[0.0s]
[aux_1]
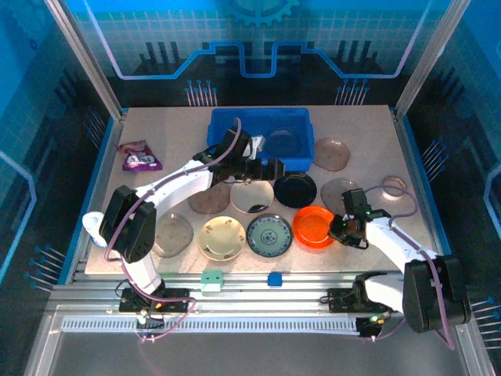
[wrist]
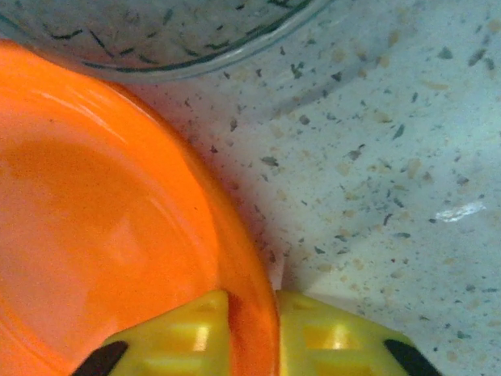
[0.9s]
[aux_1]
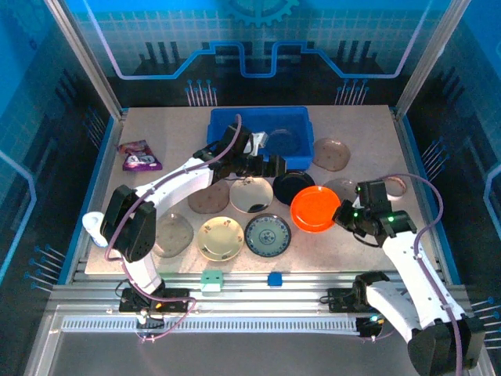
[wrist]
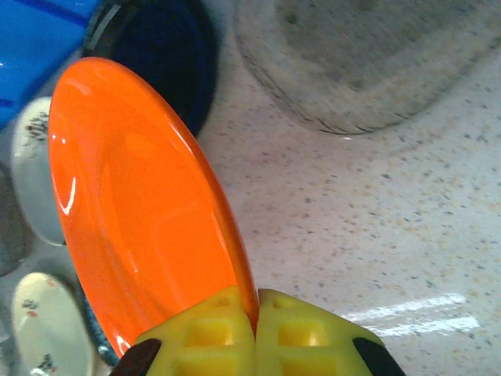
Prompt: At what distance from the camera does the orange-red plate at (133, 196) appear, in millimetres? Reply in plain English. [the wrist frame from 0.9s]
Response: Its depth is about 136 millimeters.

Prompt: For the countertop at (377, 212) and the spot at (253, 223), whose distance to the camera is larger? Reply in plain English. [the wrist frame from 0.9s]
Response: The spot at (253, 223).

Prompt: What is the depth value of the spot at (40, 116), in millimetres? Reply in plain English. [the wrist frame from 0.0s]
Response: It's about 88 millimeters away.

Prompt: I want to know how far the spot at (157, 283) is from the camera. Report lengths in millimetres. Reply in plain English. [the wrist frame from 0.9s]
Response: Estimated at 143 millimeters.

